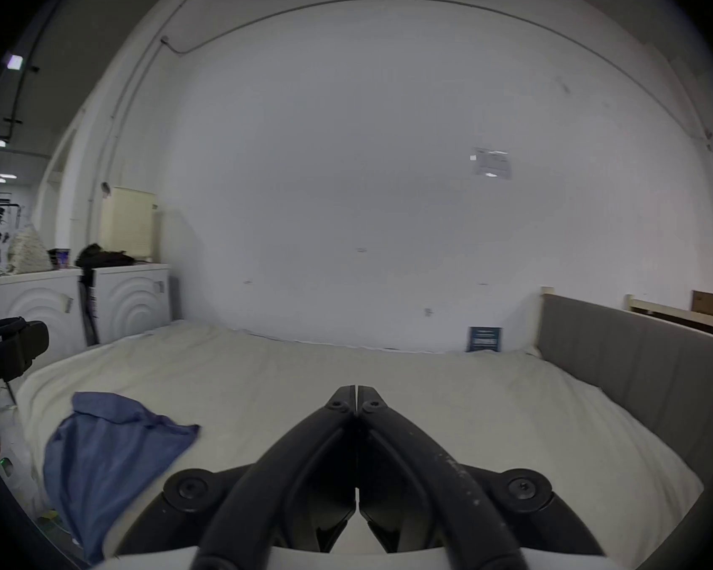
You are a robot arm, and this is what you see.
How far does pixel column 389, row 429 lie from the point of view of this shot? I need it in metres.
The camera is 0.072 metres from pixel column 389, row 429.
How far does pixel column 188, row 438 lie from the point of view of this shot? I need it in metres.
The camera is 0.362 metres from pixel column 188, row 438.
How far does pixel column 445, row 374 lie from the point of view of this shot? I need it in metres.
The camera is 0.802 metres from pixel column 445, row 374.
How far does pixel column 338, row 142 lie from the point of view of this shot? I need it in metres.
The camera is 1.117 metres from pixel column 338, row 142.
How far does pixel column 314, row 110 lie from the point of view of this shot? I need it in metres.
The camera is 1.116 metres from pixel column 314, row 110.
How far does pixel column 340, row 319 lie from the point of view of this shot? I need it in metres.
The camera is 1.192 metres from pixel column 340, row 319.
